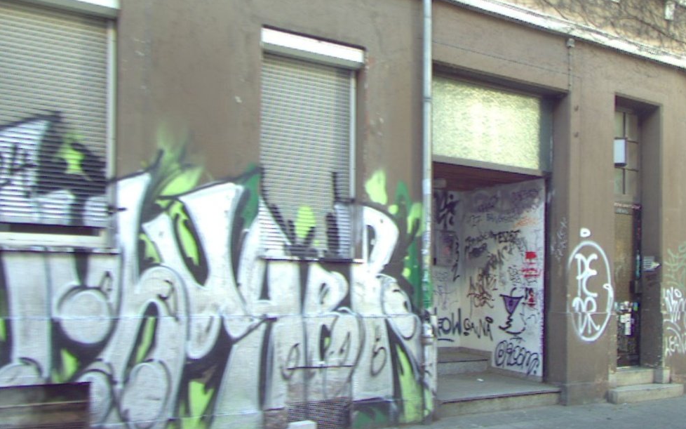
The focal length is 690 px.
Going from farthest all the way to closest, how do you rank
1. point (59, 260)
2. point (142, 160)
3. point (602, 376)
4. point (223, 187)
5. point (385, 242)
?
point (602, 376)
point (385, 242)
point (223, 187)
point (142, 160)
point (59, 260)

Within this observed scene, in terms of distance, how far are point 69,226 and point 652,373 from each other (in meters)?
7.91

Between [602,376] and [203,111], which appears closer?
[203,111]

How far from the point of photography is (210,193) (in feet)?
20.0

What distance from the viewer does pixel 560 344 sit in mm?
8551

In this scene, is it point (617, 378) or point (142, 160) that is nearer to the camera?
point (142, 160)

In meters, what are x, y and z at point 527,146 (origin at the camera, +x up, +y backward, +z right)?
(0.81, -8.96, 2.32)

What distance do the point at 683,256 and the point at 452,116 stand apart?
437 centimetres

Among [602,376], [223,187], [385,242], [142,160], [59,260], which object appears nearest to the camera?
[59,260]

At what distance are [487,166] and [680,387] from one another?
13.7 ft

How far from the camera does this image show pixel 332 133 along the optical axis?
7078mm

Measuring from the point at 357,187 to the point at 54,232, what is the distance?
295 cm

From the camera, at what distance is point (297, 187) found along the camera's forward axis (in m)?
6.81

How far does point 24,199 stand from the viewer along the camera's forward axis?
540cm

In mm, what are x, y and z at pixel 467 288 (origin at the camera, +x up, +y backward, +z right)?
(-1029, -9922, 1762)

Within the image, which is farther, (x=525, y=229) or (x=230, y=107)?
(x=525, y=229)

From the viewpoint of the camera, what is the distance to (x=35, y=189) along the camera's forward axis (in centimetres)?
543

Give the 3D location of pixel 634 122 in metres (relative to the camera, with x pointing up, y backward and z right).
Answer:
(1.23, -10.18, 4.12)

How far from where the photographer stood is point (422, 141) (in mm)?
7378

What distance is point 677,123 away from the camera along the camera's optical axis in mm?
10138

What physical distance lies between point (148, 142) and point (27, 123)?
37.4 inches

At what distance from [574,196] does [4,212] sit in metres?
6.51

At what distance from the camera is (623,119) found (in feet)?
34.0
